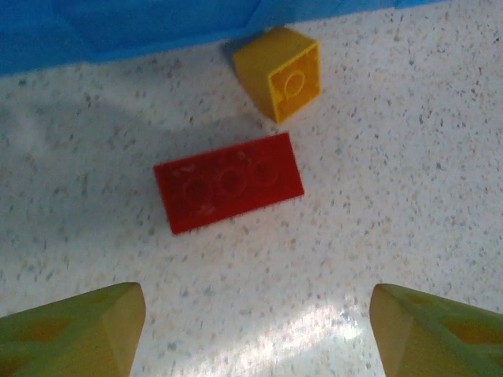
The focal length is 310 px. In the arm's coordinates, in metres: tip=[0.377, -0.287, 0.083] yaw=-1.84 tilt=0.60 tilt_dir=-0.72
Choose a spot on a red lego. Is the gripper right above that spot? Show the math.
Red lego: pixel (229, 183)
Spot straight below the gripper: (219, 261)
Gap right in the picture ≈ 0.001 m
Gap up in the picture ≈ 0.039 m
Picture right, in the arm's axes = (cos(yaw), sin(yaw)) = (cos(-1.84), sin(-1.84)) = (-0.266, -0.964)
Picture up, in the arm's axes = (-sin(yaw), cos(yaw)) = (0.964, -0.266)
Move = gap right * picture right + gap up * picture up = 0.001 * (-0.266, -0.964) + 0.039 * (0.964, -0.266) = (0.037, -0.011) m
New position = tip + move = (0.377, -0.287) + (0.037, -0.011) = (0.414, -0.298) m
Distance to move = sqrt(0.037^2 + (-0.011)^2) = 0.039 m
Lined up (within 0.02 m)? 0.039 >= 0.02, so no
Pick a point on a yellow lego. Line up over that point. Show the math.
Yellow lego: pixel (280, 72)
Spot straight below the gripper: (219, 261)
Gap right in the picture ≈ 0.024 m
Gap up in the picture ≈ 0.092 m
Picture right, in the arm's axes = (cos(yaw), sin(yaw)) = (cos(-1.84), sin(-1.84)) = (-0.266, -0.964)
Picture up, in the arm's axes = (-sin(yaw), cos(yaw)) = (0.964, -0.266)
Move = gap right * picture right + gap up * picture up = 0.024 * (-0.266, -0.964) + 0.092 * (0.964, -0.266) = (0.082, -0.048) m
New position = tip + move = (0.377, -0.287) + (0.082, -0.048) = (0.459, -0.335) m
Distance to move = sqrt(0.082^2 + (-0.048)^2) = 0.095 m
Lined up already (within 0.02 m)? 0.095 >= 0.02, so no
